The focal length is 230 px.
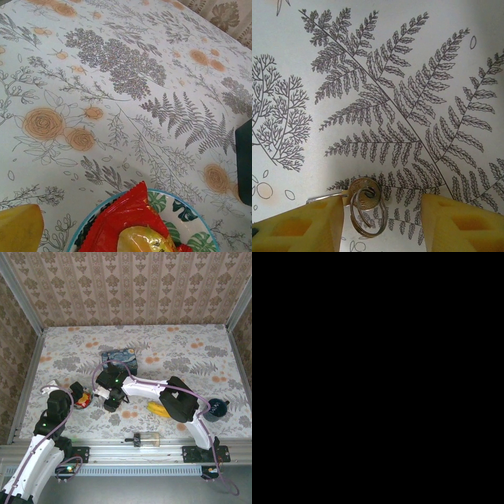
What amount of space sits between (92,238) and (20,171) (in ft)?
0.338

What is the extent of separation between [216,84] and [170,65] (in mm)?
92

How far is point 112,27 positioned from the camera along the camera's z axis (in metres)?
0.376

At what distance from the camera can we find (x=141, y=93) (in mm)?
320

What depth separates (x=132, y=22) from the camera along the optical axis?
402mm

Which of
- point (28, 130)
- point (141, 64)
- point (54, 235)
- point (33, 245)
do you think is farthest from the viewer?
point (141, 64)

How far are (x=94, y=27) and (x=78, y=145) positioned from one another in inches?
8.06

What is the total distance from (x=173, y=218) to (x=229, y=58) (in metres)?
0.385

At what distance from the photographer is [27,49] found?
0.297m

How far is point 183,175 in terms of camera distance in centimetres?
27.1

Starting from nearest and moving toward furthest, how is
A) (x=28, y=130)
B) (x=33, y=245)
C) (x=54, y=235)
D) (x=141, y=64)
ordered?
1. (x=33, y=245)
2. (x=54, y=235)
3. (x=28, y=130)
4. (x=141, y=64)

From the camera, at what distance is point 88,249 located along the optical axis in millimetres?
150

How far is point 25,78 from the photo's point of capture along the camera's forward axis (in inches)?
10.74

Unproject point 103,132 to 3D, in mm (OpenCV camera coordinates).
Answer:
(-26, 8, 267)

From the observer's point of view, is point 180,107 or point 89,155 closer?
point 89,155

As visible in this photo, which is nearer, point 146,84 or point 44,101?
point 44,101

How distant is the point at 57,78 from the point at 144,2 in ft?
0.914

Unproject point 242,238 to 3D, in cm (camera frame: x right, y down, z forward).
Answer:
(13.7, 13.2, 25.1)

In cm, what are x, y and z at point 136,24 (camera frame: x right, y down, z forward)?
(1.9, -17.8, 40.4)

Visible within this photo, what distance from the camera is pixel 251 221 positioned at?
10.49 inches

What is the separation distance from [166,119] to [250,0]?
366mm

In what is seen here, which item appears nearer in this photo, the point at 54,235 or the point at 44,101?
the point at 54,235

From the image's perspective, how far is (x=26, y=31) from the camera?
12.23 inches
